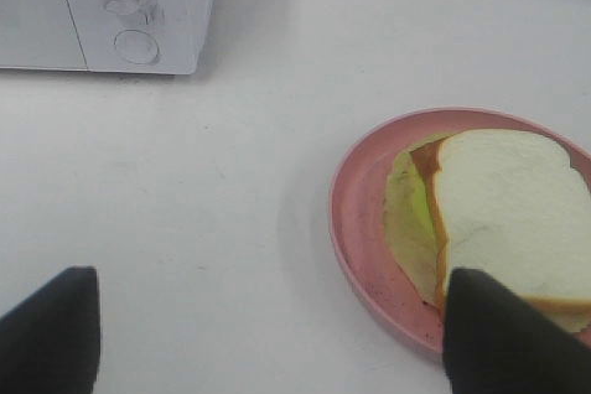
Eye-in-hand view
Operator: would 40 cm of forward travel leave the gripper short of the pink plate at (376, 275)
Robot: no
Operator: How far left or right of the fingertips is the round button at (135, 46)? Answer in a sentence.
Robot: I need to move sideways to line up with the round button at (135, 46), and the move is 10.6 cm left.
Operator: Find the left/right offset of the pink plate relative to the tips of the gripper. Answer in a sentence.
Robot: Compared with the fingertips, the pink plate sits off to the side by 7.3 cm right.
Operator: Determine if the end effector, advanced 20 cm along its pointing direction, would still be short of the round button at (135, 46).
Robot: yes
